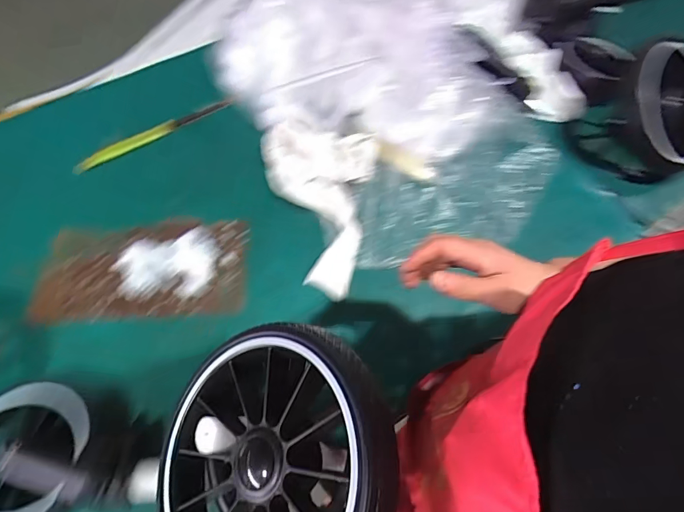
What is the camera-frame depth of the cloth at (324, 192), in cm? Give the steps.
Opposite edges: (331, 131), (332, 300)
True span across the line of sight ≈ 27.6 cm
Apparent span = √((332 − 331)² + (300 − 131)²) = 169 px
Focal length ≈ 420 px
Depth = focal length × true span ÷ apparent span = 420 × 27.6 ÷ 169 = 68.6 cm
